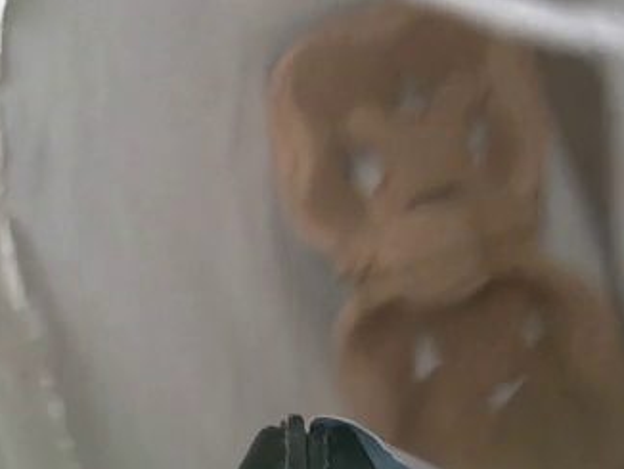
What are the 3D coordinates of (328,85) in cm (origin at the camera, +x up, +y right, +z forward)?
(3.5, 0.4, 17.5)

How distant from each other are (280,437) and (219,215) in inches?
4.69

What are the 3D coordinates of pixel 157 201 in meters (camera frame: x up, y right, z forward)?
(0.009, -0.043, 0.205)

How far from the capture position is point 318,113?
0.175m

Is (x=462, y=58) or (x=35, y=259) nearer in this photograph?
(x=462, y=58)

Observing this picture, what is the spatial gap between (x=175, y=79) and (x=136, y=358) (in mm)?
77

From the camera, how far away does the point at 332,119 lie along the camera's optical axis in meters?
0.175

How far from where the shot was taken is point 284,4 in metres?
0.193

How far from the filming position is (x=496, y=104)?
0.545 feet

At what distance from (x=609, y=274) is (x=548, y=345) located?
0.77 inches

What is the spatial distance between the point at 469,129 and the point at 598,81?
2.8 cm

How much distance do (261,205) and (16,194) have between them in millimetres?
74

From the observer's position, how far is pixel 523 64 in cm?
16.5

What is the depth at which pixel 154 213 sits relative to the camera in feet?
0.673

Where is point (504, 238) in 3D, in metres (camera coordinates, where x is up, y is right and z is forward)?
(-0.001, 0.040, 0.160)

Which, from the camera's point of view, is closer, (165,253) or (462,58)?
(462,58)

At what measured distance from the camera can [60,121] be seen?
0.695ft

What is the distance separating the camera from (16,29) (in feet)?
0.705

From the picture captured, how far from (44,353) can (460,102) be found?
130 millimetres

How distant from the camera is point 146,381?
0.665ft
